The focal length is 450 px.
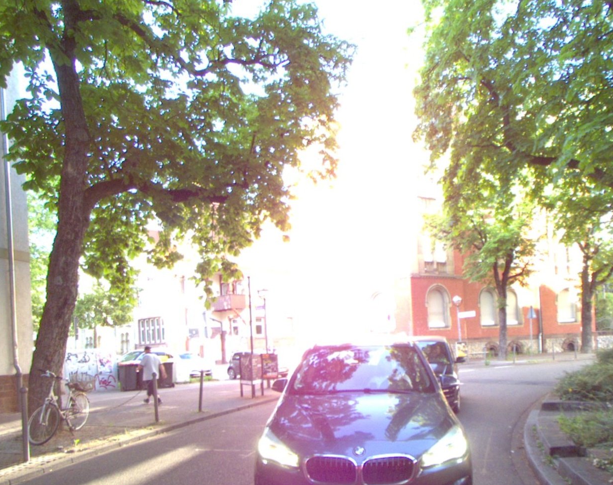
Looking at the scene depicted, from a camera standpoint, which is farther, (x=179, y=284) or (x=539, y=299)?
(x=179, y=284)

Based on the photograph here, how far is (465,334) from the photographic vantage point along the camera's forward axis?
1097 inches

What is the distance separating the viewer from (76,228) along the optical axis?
846cm

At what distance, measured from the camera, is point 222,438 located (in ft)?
25.7

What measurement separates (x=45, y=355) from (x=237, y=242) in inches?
175

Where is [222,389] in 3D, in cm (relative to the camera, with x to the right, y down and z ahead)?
(-311, 547, 1641)

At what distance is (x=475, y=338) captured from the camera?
2826cm

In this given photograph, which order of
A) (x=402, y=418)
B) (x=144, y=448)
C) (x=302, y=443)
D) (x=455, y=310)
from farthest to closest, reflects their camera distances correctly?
(x=455, y=310) → (x=144, y=448) → (x=402, y=418) → (x=302, y=443)

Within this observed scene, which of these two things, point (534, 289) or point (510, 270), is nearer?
point (510, 270)

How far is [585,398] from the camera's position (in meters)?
7.82

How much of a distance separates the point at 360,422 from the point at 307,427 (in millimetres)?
467

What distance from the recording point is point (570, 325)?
99.8 feet

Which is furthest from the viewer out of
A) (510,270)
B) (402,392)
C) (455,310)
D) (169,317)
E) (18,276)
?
(169,317)

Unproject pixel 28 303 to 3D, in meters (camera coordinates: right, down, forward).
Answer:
(-6.94, 1.57, 11.66)

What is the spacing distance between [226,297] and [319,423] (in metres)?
38.4

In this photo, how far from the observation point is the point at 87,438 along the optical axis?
803 cm

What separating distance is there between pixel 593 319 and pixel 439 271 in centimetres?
1289

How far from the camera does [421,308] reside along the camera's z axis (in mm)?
26550

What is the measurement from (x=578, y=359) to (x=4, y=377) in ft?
87.0

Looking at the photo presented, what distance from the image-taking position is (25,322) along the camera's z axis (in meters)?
11.5

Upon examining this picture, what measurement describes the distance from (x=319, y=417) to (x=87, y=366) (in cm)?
1593

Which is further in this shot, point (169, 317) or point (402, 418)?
point (169, 317)

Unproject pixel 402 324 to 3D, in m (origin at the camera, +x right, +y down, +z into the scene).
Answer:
(5.82, 4.84, 26.49)
